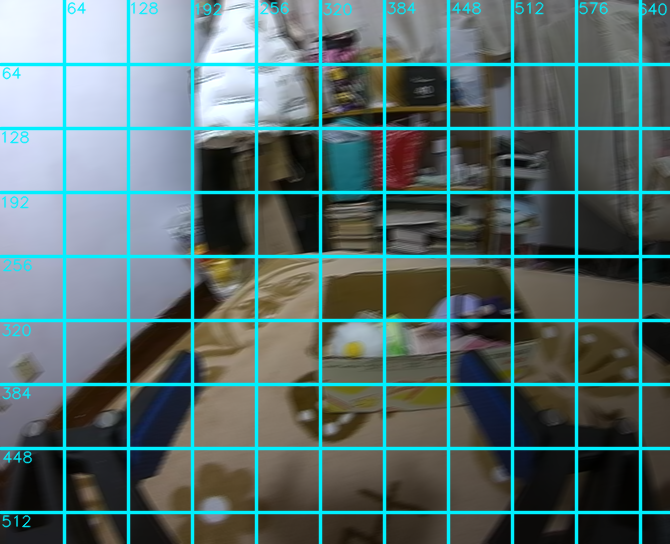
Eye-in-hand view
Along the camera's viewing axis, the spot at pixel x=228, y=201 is 1117 mm out.
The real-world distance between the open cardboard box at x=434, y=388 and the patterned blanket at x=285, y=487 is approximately 196 mm.
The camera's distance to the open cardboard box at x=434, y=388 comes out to 309 mm.
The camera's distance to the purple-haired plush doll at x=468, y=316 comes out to 323 mm.
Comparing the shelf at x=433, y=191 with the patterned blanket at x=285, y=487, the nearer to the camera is the patterned blanket.
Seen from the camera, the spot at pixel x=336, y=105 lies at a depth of 1073 mm.
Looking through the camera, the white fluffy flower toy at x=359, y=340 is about 294 mm away.
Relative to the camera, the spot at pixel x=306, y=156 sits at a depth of 1333 mm.
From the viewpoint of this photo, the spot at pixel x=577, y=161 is 780 mm away.
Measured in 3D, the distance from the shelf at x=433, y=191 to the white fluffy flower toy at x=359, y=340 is 993 mm.
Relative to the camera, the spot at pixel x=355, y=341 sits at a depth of 286 mm.
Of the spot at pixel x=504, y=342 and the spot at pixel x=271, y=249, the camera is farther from the spot at pixel x=271, y=249.
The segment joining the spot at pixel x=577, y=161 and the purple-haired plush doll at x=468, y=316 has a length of 954 mm.
